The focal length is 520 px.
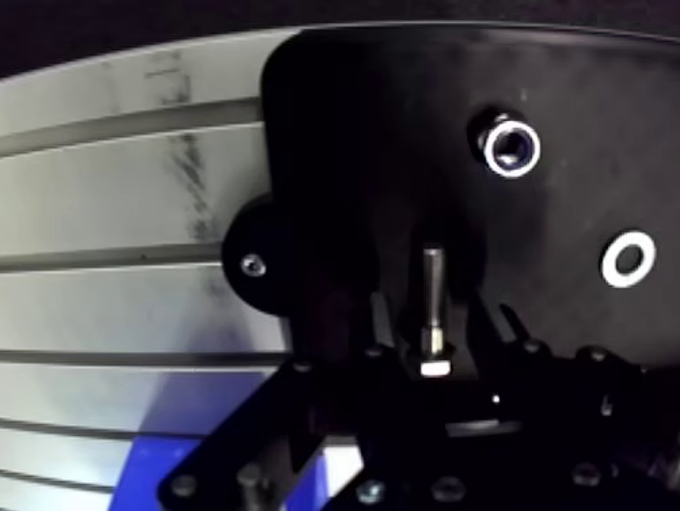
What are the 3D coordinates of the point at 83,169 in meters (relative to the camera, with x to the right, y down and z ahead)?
(-0.092, -0.031, 0.169)

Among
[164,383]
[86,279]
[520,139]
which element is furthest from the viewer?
[164,383]

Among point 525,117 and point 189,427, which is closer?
point 525,117

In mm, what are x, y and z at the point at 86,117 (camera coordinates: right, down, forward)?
(-87, -48, 159)

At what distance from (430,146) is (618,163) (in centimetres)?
6.8

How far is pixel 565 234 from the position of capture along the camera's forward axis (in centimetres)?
17.3

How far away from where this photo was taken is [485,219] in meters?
0.17

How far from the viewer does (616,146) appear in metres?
0.16

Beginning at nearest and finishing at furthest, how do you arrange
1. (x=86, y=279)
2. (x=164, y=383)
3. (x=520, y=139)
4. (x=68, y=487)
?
(x=520, y=139)
(x=86, y=279)
(x=164, y=383)
(x=68, y=487)

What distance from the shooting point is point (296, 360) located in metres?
0.13

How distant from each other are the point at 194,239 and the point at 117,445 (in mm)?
133

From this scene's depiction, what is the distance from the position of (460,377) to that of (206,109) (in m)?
0.14

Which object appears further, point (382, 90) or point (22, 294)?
point (22, 294)

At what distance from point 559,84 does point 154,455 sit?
0.746 ft

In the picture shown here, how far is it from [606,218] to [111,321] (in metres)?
0.20

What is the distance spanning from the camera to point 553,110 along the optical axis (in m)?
0.15

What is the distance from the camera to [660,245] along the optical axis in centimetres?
17.4

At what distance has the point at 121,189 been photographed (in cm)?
17.2

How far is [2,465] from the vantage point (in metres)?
0.26

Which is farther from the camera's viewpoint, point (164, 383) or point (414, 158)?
point (164, 383)

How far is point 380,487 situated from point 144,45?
146 millimetres

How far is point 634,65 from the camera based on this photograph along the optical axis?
14.3 centimetres

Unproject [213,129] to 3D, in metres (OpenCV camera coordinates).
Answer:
(-0.041, -0.041, 0.163)
